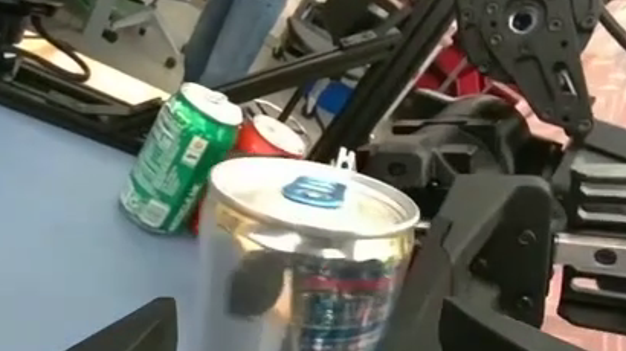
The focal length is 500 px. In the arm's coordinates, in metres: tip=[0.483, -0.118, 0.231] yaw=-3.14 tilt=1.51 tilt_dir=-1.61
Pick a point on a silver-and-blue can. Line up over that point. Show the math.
Silver-and-blue can: at (296, 321)
Going straight down, the gripper lands at: (310, 320)
Error right in the picture: about -0.005 m
Error up in the picture: about -0.007 m
Picture right, in the arm's axes = (cos(yaw), sin(yaw)) = (cos(-3.14), sin(-3.14)) = (-1.000, -0.002)
Picture up, in the arm's axes = (-sin(yaw), cos(yaw)) = (0.002, -1.000)
Move = error right * picture right + error up * picture up = -0.005 * (-1.000, -0.002) + (-0.007) * (0.002, -1.000) = (0.005, 0.007) m
Goal = tip + move = (0.483, -0.118) + (0.005, 0.007) = (0.488, -0.111) m
Distance to move = sqrt(0.005^2 + 0.007^2) = 0.009 m
Lined up before moving (within 0.02 m)? 0.009 < 0.02, so yes
